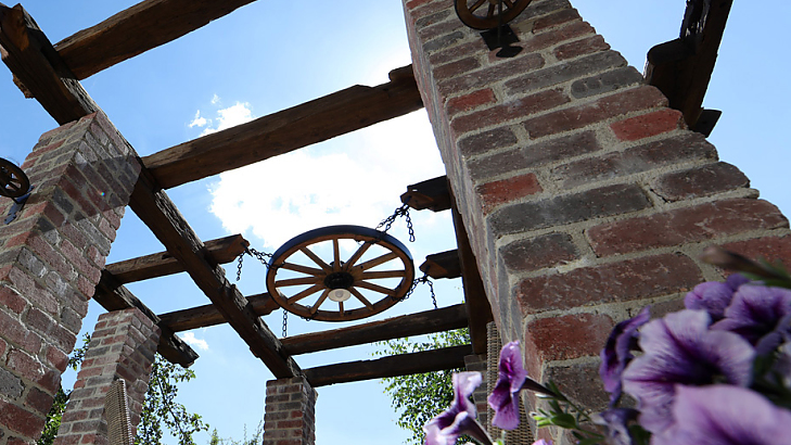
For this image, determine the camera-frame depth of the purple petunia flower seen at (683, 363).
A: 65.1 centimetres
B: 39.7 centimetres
B
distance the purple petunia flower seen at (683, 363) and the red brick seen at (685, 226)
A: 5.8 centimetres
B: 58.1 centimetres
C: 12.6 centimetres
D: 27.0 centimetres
D
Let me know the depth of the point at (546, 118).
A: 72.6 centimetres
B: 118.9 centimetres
A
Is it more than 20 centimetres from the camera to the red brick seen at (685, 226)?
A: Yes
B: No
A
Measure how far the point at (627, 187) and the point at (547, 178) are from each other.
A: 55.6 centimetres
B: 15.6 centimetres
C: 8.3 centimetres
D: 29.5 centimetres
C
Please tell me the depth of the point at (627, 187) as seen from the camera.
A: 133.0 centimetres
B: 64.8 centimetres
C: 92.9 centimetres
B
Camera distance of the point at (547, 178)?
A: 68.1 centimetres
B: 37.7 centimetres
A
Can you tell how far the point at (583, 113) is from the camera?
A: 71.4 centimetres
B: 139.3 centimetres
A
